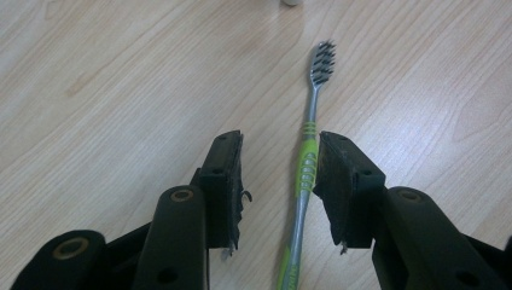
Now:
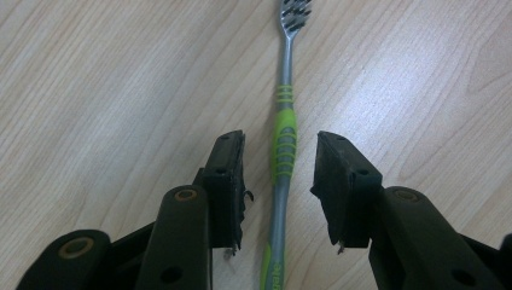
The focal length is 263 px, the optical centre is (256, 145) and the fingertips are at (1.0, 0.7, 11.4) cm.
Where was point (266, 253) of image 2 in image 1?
[284, 256]
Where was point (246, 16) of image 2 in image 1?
[285, 71]
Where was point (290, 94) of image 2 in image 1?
[313, 129]
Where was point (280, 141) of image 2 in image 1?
[304, 163]
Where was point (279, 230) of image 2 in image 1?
[298, 236]
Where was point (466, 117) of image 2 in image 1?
[453, 160]
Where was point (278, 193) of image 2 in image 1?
[298, 205]
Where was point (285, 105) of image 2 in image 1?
[309, 136]
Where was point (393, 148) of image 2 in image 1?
[393, 178]
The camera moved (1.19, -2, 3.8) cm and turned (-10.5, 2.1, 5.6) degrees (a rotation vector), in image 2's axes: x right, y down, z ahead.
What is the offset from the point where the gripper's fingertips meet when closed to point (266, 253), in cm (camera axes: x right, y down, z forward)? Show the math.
Same point in image 1: (284, 256)
Lens distortion: small
With the camera's turn undone = (284, 256) rotated by (10.5, -2.1, -5.6) degrees = (281, 200)
Parallax in y = 200 − 253 = -53 px
Pixels from centre = 200 − 145 = 55 px
Depth = (focal length × move down − pixels from centre × move ahead) / parallax = (263 × (-2) − 55 × 3.8) / (-53) = (-526 − 209) / (-53) = -735 / (-53) = 13.9 cm
Right of the camera = (x − centre x) × depth / focal length = (266 − 256) × 13.9 / 263 = 0.5 cm
Down from the camera = (y − centre y) × depth / focal length = (253 − 145) × 13.9 / 263 = 5.7 cm
Offset = (right, down, depth) − fingertips = (0.5, 5.7, 13.9) − (1.0, 0.7, 11.4) = (-0.5, 5.0, 2.5) cm
Would closing now pinch that exact spot? no
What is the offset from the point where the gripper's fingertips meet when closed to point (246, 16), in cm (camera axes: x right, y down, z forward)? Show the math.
Same point in image 1: (285, 71)
Lens distortion: small
With the camera's turn undone = (285, 71) rotated by (10.5, -2.1, -5.6) degrees = (267, 14)
Parallax in x = 267 − 246 = 21 px
Pixels from centre = 267 − 256 = 11 px
Depth = (focal length × move right − pixels from centre × move ahead) / parallax = (263 × 1.19 − 11 × 3.8) / 21 = (312.97 − 41.8) / 21 = 271.17 / 21 = 12.9 cm
Right of the camera = (x − centre x) × depth / focal length = (246 − 256) × 12.9 / 263 = -0.5 cm
Down from the camera = (y − centre y) × depth / focal length = (16 − 145) × 12.9 / 263 = -6.3 cm
Offset = (right, down, depth) − fingertips = (-0.5, -6.3, 12.9) − (1.0, 0.7, 11.4) = (-1.5, -7.0, 1.5) cm
Would closing now pinch that exact spot? no
